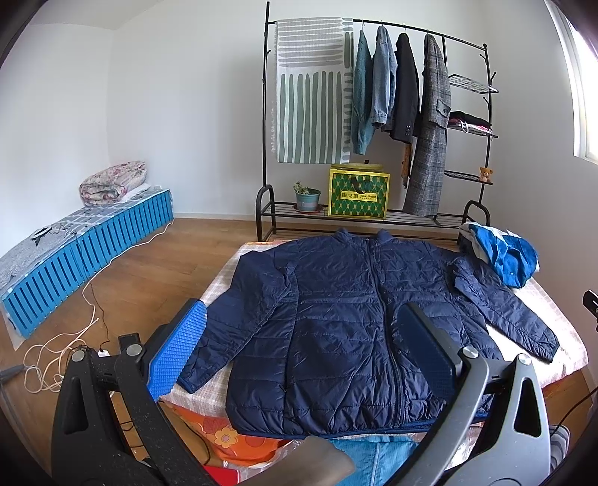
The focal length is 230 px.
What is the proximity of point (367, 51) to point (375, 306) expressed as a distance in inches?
46.64

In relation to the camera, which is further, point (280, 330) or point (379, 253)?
point (379, 253)

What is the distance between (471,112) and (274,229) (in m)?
1.858

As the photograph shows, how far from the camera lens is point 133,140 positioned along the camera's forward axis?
176.6cm

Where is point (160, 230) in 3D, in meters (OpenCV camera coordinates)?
(-1.242, -0.062, 1.818)

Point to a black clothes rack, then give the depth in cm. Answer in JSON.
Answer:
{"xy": [265, 125], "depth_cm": 130.4}

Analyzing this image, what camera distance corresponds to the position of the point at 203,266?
51.68 inches

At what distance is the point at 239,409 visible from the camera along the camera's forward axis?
31.2 cm

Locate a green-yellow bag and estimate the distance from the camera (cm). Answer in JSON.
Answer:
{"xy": [359, 194], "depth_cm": 124.3}

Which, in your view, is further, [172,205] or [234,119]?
[172,205]

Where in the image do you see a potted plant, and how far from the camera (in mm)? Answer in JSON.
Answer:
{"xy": [307, 196], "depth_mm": 1342}

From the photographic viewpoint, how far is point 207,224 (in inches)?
74.71

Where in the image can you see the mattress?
[561,337]

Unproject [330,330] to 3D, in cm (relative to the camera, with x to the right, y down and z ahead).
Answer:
(6.9, 19.6, 45.5)

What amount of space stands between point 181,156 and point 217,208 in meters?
0.602

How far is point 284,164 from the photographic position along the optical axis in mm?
1681

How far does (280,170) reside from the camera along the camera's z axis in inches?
67.25

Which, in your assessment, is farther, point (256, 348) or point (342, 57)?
point (342, 57)

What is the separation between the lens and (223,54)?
136.2 cm

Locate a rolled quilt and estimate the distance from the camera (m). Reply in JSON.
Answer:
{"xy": [112, 183], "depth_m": 1.511}

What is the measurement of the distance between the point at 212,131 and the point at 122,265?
126.9 cm

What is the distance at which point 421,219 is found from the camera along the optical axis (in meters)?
1.317
